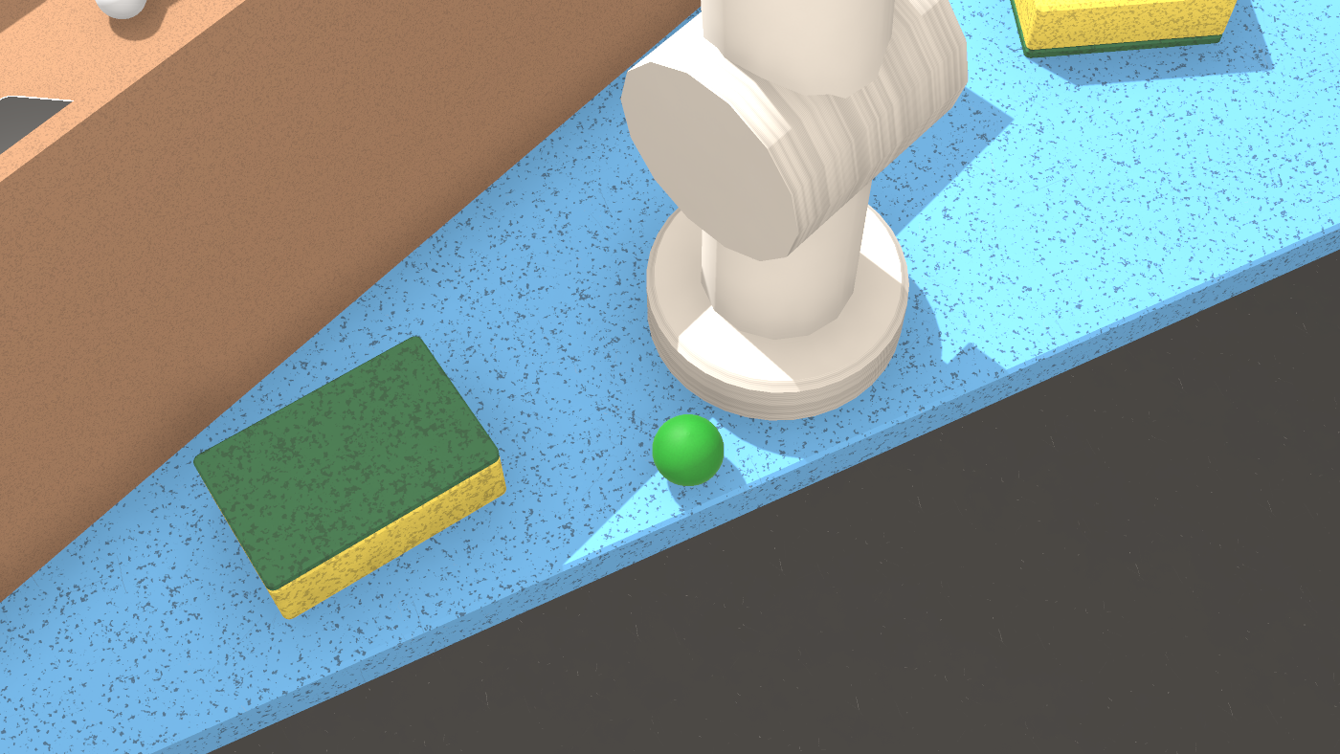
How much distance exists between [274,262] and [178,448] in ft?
0.343

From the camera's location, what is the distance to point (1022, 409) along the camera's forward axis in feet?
6.043

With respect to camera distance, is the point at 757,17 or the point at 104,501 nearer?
the point at 757,17

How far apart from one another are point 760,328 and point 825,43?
19.4 cm

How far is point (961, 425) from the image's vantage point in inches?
72.15

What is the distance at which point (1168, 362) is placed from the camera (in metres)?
1.870

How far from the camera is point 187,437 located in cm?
78.3

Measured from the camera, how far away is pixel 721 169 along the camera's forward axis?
648 millimetres

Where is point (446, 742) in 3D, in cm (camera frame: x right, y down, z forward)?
(-22.2, 36.3, 166.2)

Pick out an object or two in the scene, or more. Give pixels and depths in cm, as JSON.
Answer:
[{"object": "sponge", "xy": [352, 476], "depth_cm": 73.2}]

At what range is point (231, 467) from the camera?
2.410 ft

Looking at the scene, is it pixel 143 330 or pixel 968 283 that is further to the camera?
pixel 968 283

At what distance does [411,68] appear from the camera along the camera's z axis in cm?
74.1

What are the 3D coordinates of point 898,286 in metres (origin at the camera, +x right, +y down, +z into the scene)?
(0.107, -0.042, 0.785)

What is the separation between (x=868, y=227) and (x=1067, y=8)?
173 millimetres

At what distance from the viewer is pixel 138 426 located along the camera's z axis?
2.450ft

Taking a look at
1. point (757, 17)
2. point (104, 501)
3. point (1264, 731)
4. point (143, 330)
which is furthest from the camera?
point (1264, 731)

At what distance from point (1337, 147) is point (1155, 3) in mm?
120
